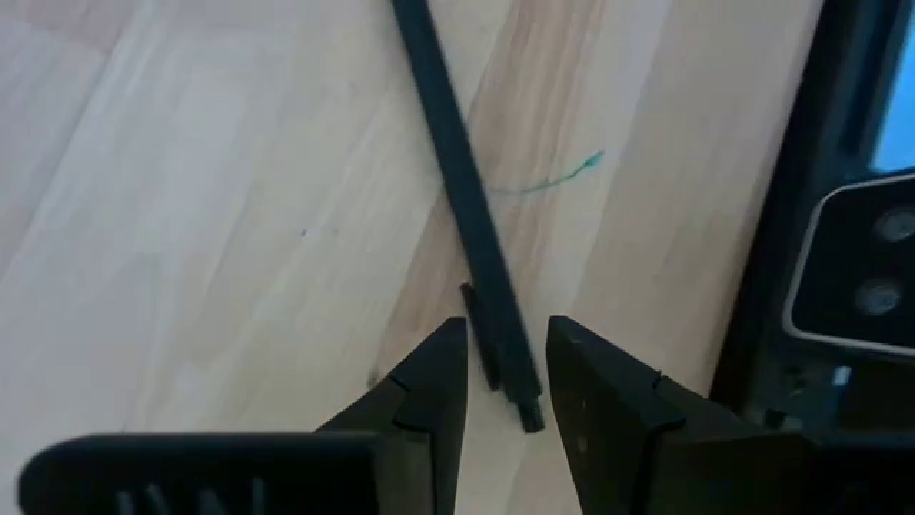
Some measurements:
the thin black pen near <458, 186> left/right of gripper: Left.
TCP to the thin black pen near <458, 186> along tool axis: 30 millimetres.
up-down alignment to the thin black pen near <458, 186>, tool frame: Up by 31 millimetres.
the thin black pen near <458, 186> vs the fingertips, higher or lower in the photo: Higher.
